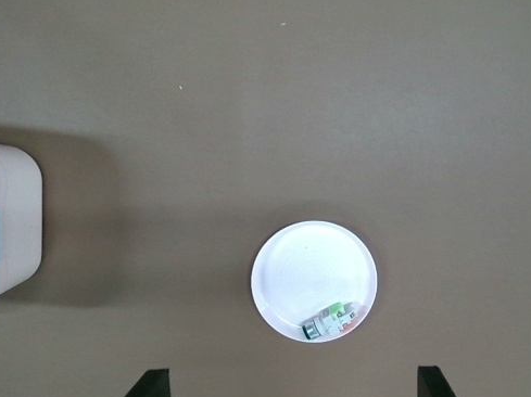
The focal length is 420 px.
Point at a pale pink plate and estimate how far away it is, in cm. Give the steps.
Position in the image: (296, 266)
Endpoints: (250, 281), (377, 281)
Apparent size = 377 - 250 = 127 px
Real size ≈ 18.7 cm
Depth = focal length · real size / apparent size = 420 · 18.7 / 127 = 61.8 cm
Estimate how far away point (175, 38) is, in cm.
57.7
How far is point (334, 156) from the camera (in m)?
0.607
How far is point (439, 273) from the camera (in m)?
0.637
